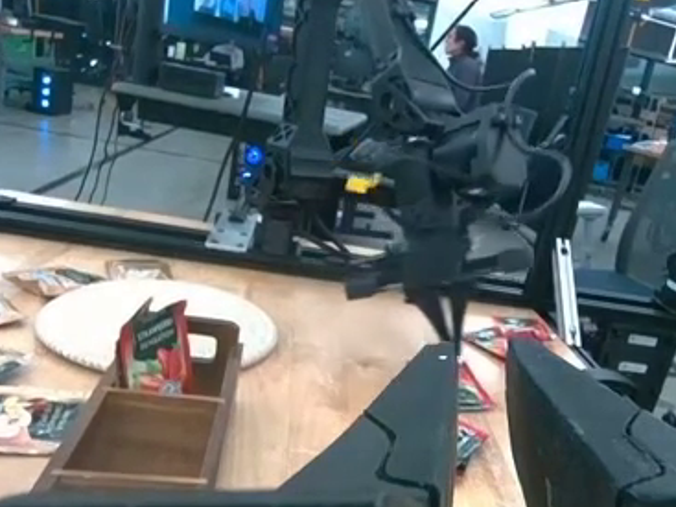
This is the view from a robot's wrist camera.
### Tell me the distance between the camera and the spot at pixel 599,124. I need it in cm.
Maybe 74.6 centimeters.

### Of the spot at pixel 299,327 and the spot at pixel 301,448, which has the smaller depth?
The spot at pixel 301,448 is nearer.

### Compute the depth of the spot at pixel 87,238 in camera coordinates. I need it in cm.
It's about 74.1 centimeters away.

### what depth is the spot at pixel 437,176 at
I need it in cm.
It's roughly 52.0 centimeters from the lens.

### From this vantage point, how far off is the spot at pixel 98,270 (cm)?
It's about 67.2 centimeters away.

### How far from the spot at pixel 566,203 is the spot at pixel 98,270 (cm)?
Looks like 57.1 centimeters.

